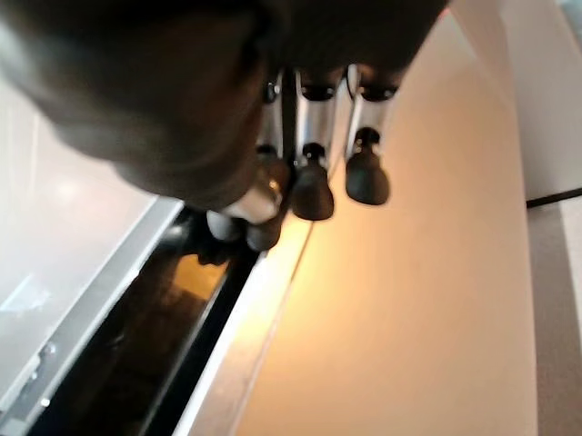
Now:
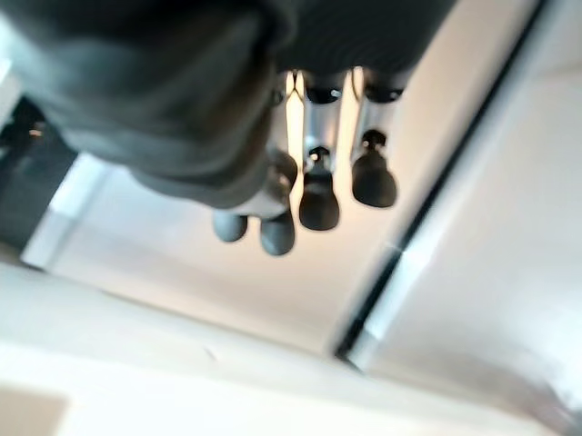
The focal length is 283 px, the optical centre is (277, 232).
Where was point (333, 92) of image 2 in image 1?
on the gripper
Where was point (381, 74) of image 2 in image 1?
on the gripper
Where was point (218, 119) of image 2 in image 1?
on the gripper
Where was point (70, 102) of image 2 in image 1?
on the gripper
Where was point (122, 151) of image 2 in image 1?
on the gripper
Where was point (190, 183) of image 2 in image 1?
on the gripper
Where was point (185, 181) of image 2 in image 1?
on the gripper
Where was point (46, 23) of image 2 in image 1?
on the gripper
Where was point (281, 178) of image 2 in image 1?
on the gripper
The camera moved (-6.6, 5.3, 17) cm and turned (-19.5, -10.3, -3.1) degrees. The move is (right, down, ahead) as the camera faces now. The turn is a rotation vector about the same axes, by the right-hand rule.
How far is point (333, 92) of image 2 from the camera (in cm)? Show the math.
In image 1: it moves with the camera, so can't triangulate
Depth ~ 11.2 cm
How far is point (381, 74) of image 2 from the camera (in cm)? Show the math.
In image 1: it moves with the camera, so can't triangulate
Depth ~ 10.1 cm
